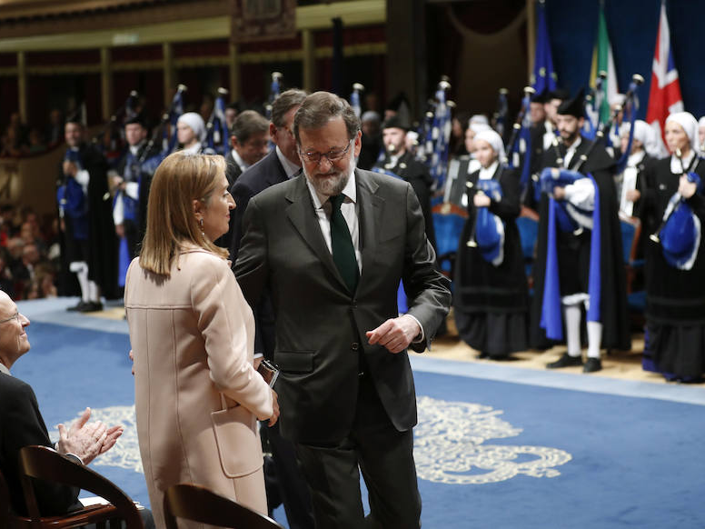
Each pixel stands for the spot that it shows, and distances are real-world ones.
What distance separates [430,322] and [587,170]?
465 cm

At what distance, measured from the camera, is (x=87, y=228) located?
1071cm

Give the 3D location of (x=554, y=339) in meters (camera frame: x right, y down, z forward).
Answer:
(1.47, 0.54, 8.06)

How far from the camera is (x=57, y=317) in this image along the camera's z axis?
10498 millimetres

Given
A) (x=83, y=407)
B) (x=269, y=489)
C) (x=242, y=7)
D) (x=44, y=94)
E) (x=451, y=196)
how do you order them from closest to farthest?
(x=269, y=489)
(x=83, y=407)
(x=451, y=196)
(x=242, y=7)
(x=44, y=94)

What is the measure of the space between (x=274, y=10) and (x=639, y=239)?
794 centimetres

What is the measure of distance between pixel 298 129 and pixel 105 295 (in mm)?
8160

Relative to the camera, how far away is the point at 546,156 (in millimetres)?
7700

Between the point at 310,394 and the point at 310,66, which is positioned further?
the point at 310,66

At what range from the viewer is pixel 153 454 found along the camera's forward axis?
2732 millimetres

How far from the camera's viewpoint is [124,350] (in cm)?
871

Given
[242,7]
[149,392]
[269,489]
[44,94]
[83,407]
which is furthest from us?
[44,94]

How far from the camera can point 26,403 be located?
2810 millimetres

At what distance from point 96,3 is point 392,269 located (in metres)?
15.5

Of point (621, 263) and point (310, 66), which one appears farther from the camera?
point (310, 66)

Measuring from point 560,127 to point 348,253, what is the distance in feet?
15.7

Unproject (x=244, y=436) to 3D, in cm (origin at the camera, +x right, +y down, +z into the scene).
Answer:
(-27, 43, 274)

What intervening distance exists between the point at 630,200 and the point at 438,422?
304cm

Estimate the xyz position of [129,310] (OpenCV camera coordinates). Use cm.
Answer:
(-56, 12, 278)

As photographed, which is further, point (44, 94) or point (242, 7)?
point (44, 94)

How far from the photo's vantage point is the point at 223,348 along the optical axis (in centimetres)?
263

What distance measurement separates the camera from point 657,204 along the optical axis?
7.19m

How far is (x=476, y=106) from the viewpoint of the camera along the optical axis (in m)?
13.1
